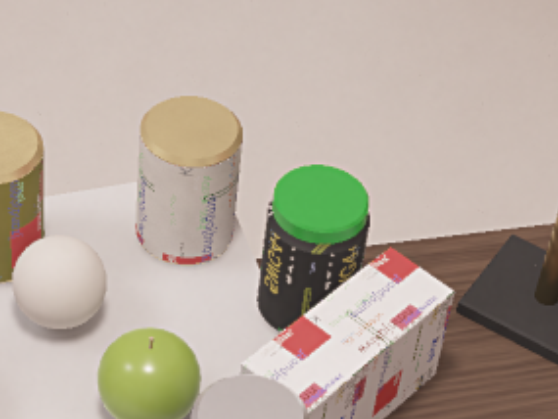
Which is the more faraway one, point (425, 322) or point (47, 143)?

Point (47, 143).

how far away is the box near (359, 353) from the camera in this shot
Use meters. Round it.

1.2 m.

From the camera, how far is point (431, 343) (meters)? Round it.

1.3 m.

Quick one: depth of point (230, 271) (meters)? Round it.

1.4 m.

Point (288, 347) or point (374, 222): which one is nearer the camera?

Point (288, 347).

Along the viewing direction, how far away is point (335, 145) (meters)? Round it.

2.4 m.

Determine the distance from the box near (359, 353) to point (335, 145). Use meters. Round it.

1.2 m.

